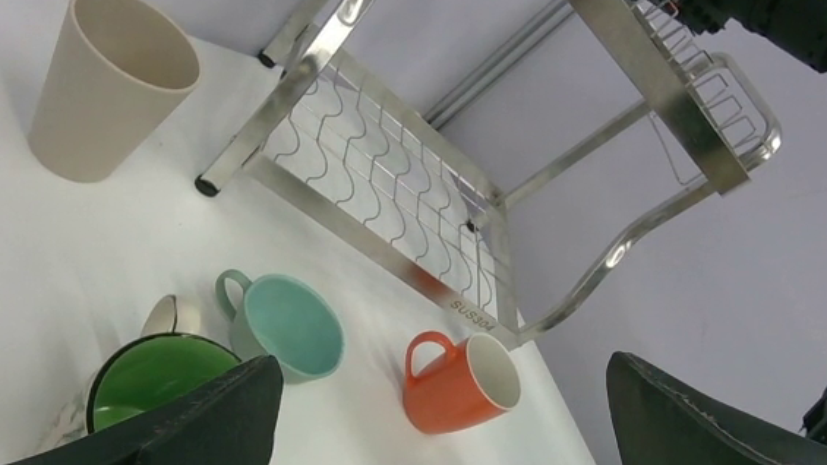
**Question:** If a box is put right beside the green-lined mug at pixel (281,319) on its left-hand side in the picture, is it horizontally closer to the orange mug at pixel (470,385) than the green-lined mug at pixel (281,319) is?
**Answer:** no

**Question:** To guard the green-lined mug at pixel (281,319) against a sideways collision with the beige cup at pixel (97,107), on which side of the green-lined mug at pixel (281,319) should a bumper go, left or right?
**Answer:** left

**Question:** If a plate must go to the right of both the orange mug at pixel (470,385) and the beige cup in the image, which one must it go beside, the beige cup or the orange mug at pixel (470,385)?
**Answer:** the orange mug

